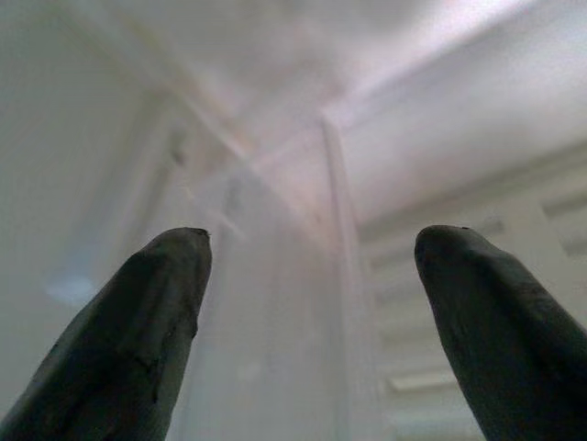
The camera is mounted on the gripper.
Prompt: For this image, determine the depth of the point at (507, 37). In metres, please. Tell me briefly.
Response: Maybe 0.223 m.

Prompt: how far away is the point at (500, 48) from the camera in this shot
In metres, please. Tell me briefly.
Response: Maybe 0.228 m.

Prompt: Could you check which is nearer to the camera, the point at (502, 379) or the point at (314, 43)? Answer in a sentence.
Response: It looks like the point at (502, 379) is nearer.

